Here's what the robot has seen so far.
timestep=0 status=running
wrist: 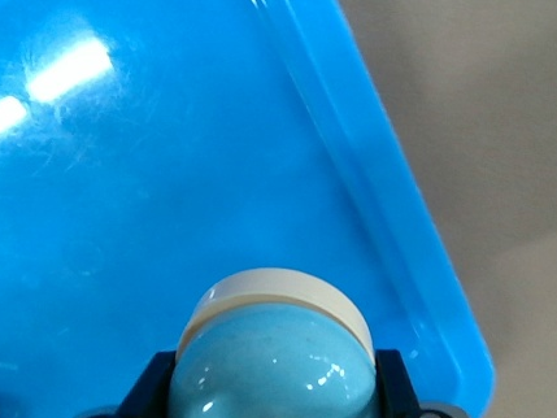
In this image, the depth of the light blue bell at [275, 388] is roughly 12.5 centimeters.
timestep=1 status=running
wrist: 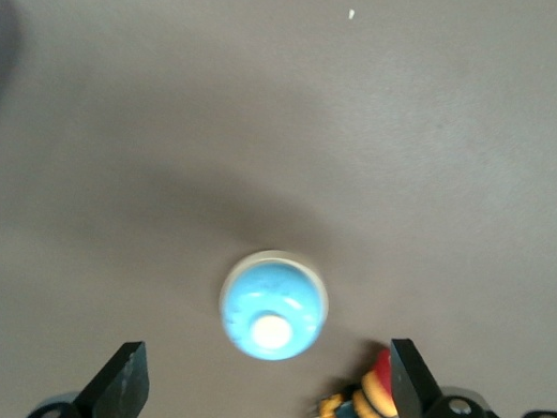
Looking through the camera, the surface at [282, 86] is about 23.8 centimeters away.
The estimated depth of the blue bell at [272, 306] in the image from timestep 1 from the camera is 23.0 centimeters.
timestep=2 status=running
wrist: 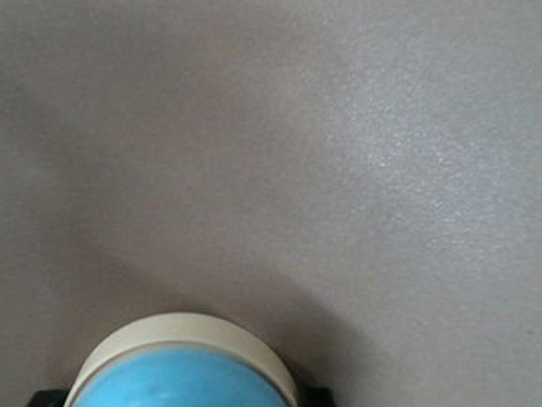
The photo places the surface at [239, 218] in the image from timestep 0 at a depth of 20.6 centimeters.
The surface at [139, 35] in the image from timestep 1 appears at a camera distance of 23.5 centimeters.
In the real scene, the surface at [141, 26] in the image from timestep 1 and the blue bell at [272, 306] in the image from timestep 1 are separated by 17.3 centimeters, point to point.
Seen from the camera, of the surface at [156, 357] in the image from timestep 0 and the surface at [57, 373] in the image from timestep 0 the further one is the surface at [57, 373] in the image from timestep 0.
